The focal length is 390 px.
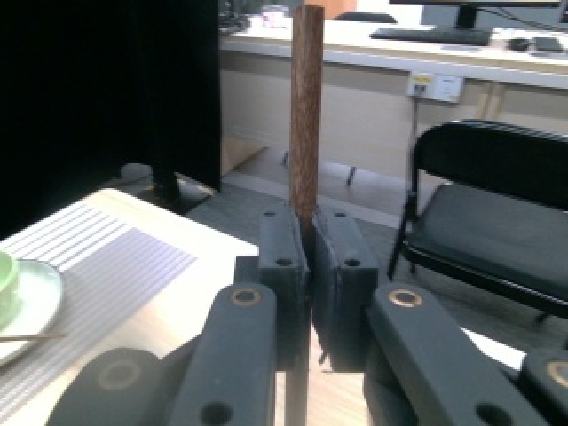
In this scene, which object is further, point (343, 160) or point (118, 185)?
point (118, 185)

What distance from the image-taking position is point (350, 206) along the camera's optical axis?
73.47 inches

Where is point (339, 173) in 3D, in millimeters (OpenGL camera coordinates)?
(306, 222, -2147)

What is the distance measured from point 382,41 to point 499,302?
1022mm

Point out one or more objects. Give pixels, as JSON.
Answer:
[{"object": "chopstick", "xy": [306, 116]}]

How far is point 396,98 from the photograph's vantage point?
1.435 m

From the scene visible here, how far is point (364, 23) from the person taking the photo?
1796 mm

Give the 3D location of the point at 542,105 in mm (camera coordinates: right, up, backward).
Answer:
(796, 332, -1217)

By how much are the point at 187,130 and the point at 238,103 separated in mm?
339

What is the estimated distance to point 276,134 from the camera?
5.932 ft

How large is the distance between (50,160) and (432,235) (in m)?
1.419

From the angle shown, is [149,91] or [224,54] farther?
[224,54]

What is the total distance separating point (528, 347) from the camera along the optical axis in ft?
3.856

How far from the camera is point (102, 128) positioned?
1660mm

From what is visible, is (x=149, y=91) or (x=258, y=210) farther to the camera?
(x=258, y=210)

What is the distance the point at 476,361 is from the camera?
2.20 inches

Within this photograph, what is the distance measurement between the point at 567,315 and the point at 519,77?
2.412 ft

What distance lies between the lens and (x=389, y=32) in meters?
1.507
